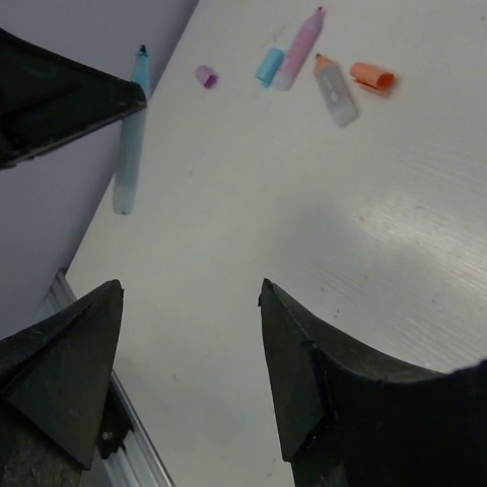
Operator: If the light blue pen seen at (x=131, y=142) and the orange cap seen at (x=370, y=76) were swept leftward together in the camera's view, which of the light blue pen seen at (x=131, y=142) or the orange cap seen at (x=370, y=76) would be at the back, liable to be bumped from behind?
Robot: the orange cap
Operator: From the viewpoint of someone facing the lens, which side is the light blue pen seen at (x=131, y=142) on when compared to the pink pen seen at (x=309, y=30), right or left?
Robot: right
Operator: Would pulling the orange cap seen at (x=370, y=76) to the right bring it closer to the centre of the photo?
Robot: no
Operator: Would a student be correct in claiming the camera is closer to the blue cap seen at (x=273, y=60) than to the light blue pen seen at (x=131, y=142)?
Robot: no
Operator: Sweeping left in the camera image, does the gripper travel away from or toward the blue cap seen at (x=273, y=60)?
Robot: away from
